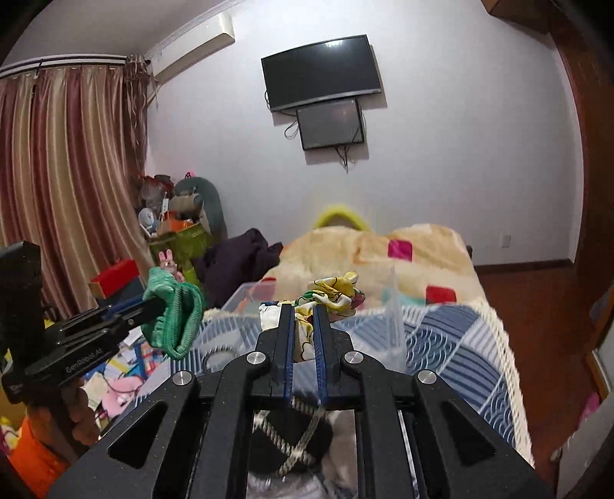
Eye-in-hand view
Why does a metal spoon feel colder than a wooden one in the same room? Metal conducts heat away from your hand faster than wood does.
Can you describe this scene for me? This is a bedroom with pale walls, striped curtains and a bed with a blue and white patterned cover. A clear container sits on the bed with a patterned cloth above it, and black gripper parts fill the front of the view. On the left, another black gripper is holding something green, with a cluttered pile of belongings behind it.
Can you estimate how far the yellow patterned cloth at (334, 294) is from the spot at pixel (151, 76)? 266 centimeters
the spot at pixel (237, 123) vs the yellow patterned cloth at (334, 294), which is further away the spot at pixel (237, 123)
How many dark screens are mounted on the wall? There are two dark screens on the wall.
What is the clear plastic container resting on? It is resting on the bed with the blue and white patterned cover.
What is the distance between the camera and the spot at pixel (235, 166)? 169 centimeters
